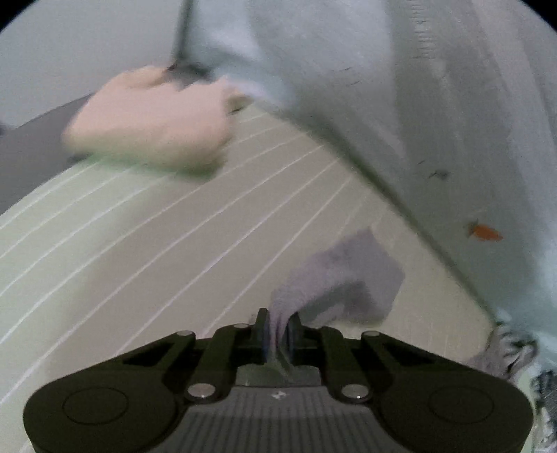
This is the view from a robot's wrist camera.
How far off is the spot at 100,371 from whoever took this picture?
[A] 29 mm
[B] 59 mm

[B] 59 mm

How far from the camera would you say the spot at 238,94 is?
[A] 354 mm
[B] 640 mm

[A] 354 mm

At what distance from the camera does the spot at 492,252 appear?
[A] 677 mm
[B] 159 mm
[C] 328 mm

[C] 328 mm

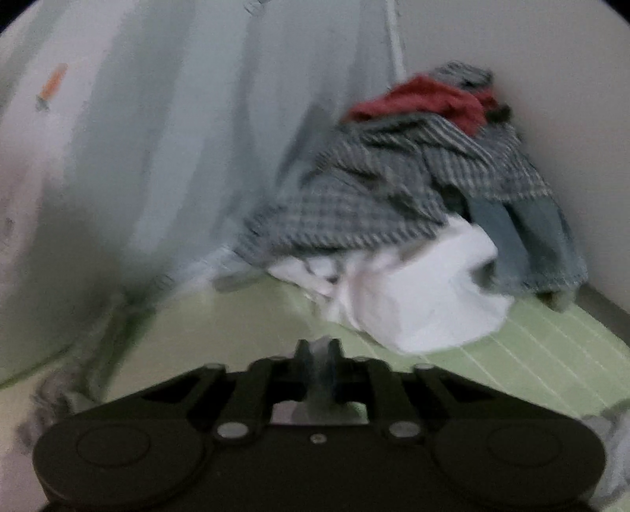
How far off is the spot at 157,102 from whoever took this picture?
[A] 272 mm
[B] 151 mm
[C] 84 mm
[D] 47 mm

[A] 272 mm

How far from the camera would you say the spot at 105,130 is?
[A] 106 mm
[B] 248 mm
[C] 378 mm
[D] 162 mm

[B] 248 mm

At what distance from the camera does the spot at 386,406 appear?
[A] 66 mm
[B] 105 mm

[A] 66 mm

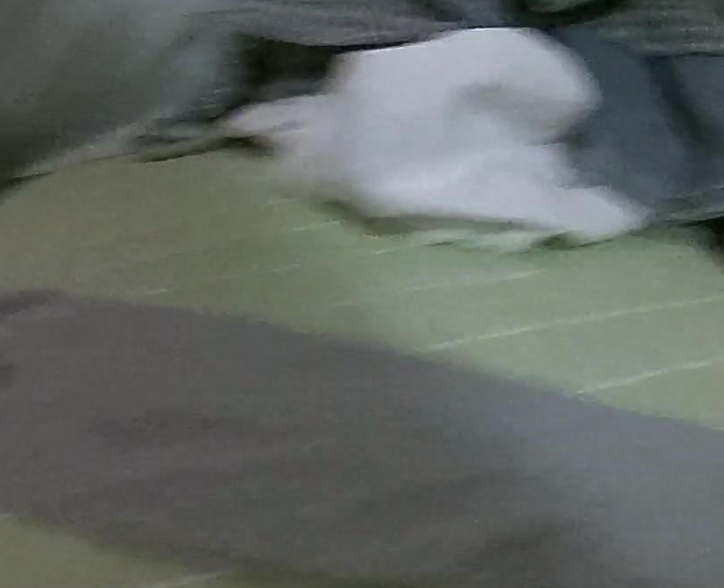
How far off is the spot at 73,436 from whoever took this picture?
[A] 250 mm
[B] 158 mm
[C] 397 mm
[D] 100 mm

[A] 250 mm

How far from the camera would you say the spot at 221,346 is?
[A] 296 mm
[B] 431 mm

[A] 296 mm

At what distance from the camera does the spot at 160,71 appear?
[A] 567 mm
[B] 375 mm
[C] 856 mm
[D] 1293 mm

[A] 567 mm

